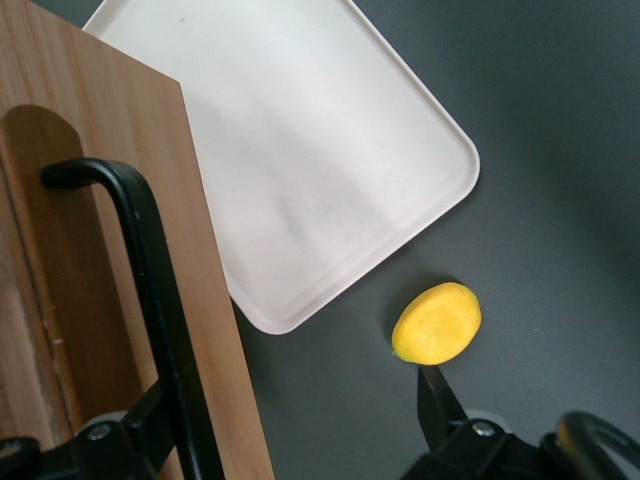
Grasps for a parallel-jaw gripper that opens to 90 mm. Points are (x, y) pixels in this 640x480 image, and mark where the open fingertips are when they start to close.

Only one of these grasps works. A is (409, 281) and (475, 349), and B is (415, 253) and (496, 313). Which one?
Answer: A

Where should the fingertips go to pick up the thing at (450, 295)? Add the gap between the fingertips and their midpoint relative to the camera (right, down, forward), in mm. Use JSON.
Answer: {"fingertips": [[392, 304], [477, 338]], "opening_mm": 80, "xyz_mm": [99, 73, 348]}

